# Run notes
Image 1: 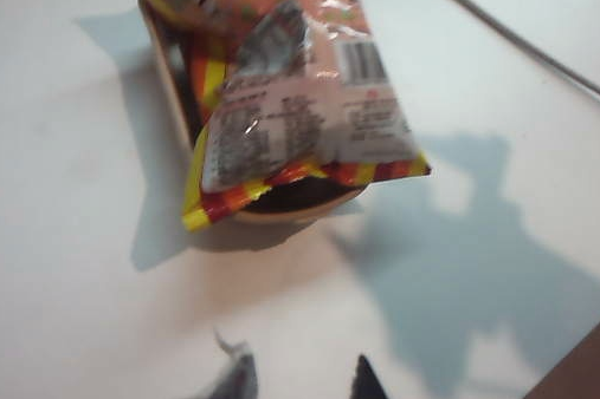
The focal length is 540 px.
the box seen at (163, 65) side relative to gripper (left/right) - left
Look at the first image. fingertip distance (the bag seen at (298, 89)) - 7.2 inches
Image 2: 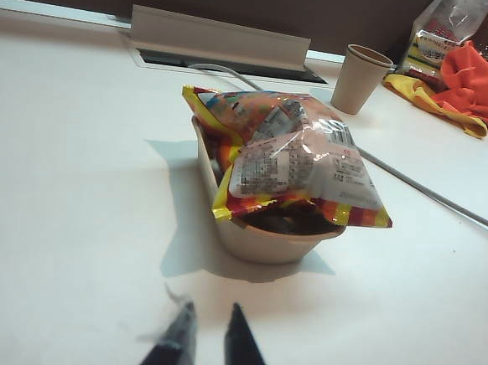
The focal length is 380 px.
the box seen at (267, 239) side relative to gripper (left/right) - right
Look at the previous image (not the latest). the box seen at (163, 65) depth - 12.2 inches
